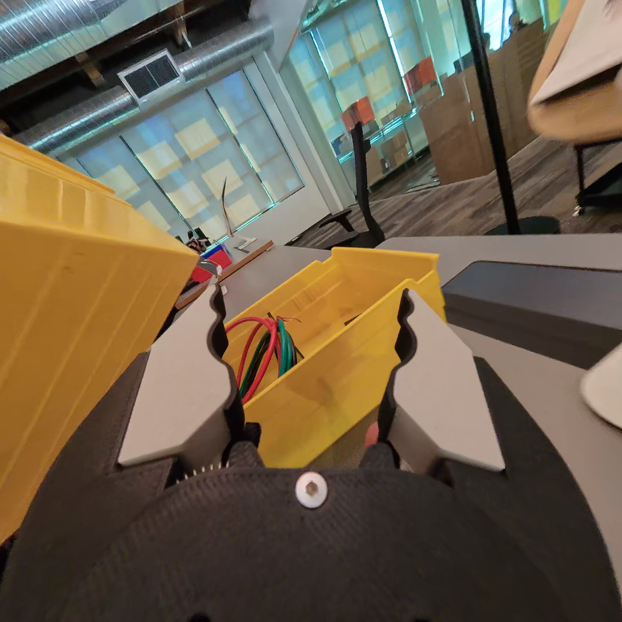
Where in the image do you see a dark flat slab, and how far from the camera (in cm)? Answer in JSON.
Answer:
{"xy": [538, 296], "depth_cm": 26.6}

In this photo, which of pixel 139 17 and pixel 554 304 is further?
pixel 139 17

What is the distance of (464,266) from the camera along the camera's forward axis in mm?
372

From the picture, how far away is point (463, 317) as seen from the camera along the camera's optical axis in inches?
11.63

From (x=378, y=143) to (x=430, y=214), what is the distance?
3.048m

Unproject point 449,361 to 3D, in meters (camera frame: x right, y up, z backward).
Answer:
(0.045, -0.016, -0.084)

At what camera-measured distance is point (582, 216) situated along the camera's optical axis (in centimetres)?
143.4

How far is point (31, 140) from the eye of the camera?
3.048 m

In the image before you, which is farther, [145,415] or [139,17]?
[139,17]

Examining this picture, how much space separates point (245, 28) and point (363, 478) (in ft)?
17.497

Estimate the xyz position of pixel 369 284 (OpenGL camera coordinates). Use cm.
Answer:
(8.2, 3.7, -36.6)

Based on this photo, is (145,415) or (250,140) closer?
(145,415)

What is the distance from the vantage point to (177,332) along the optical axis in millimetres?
95

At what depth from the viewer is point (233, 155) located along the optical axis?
4565 millimetres

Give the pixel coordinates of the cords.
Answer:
(269, 350)

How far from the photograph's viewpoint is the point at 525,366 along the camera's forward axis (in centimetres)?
21.5

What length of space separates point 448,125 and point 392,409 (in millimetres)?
3439

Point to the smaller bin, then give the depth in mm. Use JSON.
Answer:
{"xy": [336, 387], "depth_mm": 227}

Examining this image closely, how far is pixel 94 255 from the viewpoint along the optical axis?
0.135 m

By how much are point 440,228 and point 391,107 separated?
3.996 meters
